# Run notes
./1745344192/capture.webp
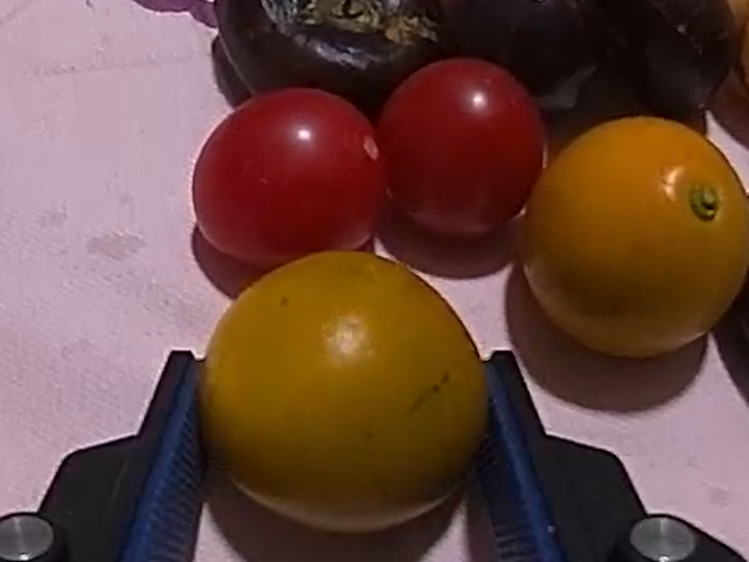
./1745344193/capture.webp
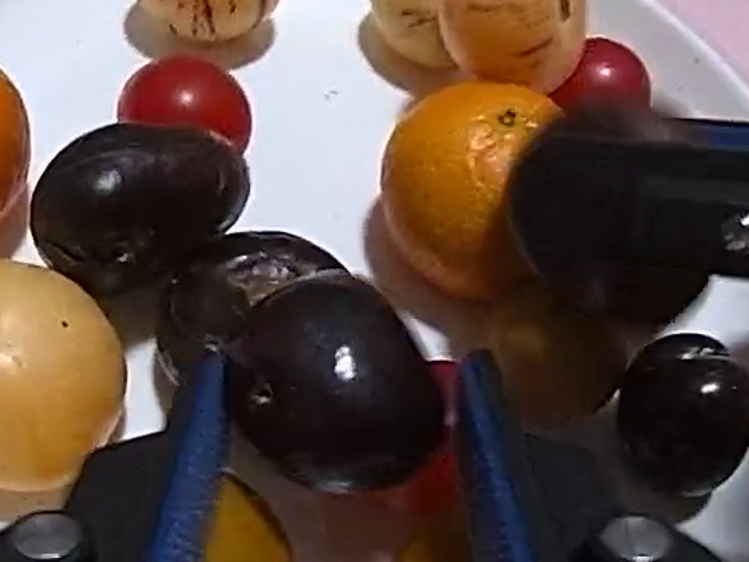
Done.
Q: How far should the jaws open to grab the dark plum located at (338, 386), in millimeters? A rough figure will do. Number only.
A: 26
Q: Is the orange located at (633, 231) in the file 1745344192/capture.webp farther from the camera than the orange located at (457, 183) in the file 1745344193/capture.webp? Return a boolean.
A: False
